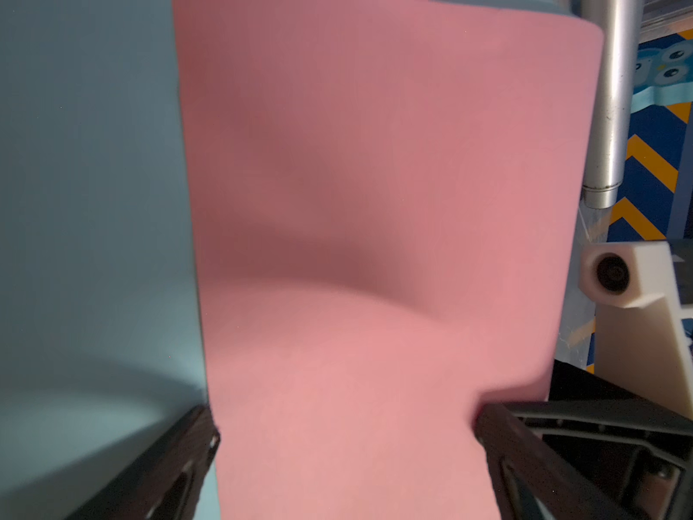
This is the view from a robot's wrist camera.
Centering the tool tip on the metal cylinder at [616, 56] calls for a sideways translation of 203 millimeters right.
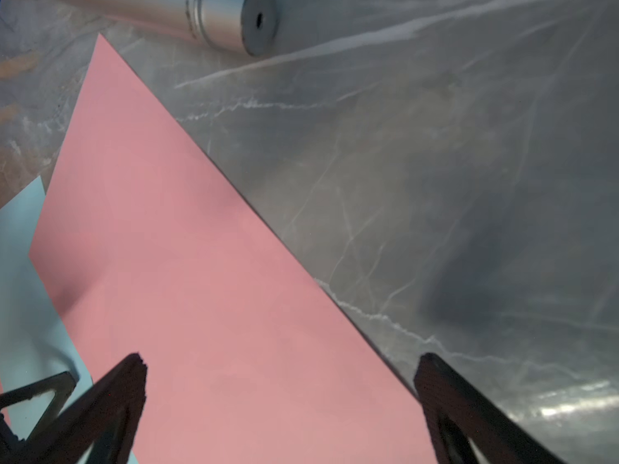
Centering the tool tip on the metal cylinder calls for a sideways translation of 28 millimeters left.
